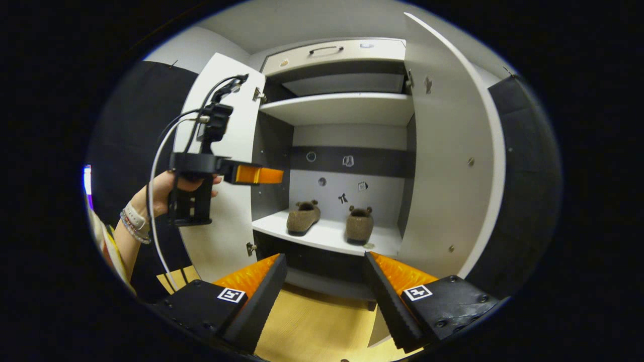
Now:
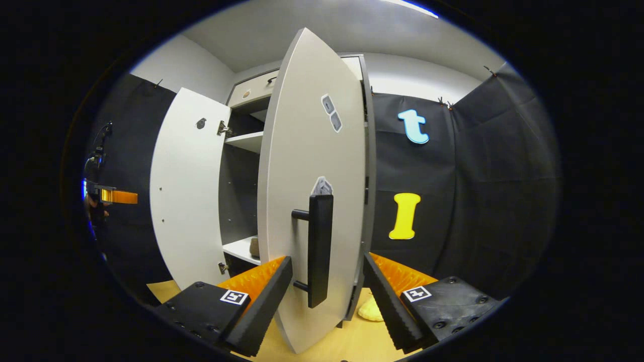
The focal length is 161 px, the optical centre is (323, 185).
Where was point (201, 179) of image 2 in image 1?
[233, 147]
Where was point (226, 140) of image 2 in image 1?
[261, 106]
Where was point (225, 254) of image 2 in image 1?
[255, 232]
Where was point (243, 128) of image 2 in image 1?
[274, 97]
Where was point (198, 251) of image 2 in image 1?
[225, 229]
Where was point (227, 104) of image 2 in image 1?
[262, 72]
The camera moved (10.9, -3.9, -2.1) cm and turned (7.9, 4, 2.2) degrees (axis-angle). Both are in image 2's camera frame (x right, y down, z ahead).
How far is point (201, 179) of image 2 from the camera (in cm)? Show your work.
In image 1: (233, 147)
Lens distortion: too large to triangulate
Depth ≈ 41.9 cm
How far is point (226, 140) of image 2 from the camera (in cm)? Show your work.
In image 1: (261, 106)
Lens distortion: too large to triangulate
Depth ≈ 51.9 cm
